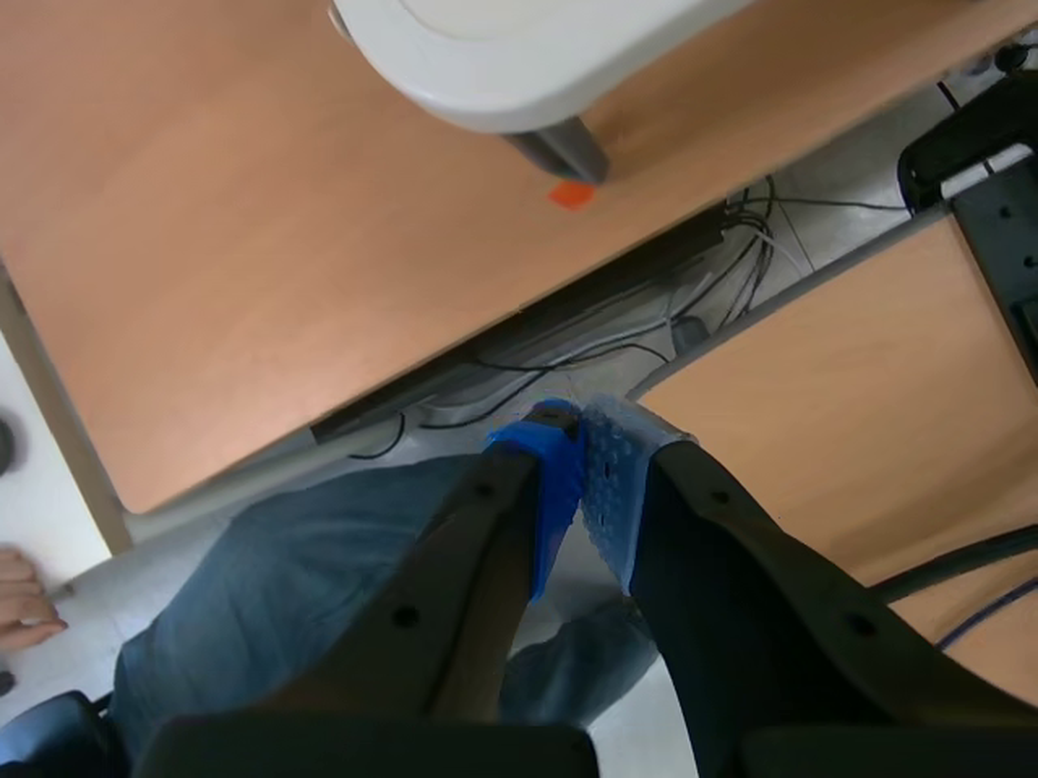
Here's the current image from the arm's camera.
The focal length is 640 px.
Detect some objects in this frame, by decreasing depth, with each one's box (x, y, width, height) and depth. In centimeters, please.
orange sticky note: [550, 180, 45, 31], 42.4 cm
black cable: [934, 577, 104, 75], 38.7 cm
black cable: [869, 524, 169, 81], 36.4 cm
white plastic device: [334, 0, 420, 135], 20.5 cm

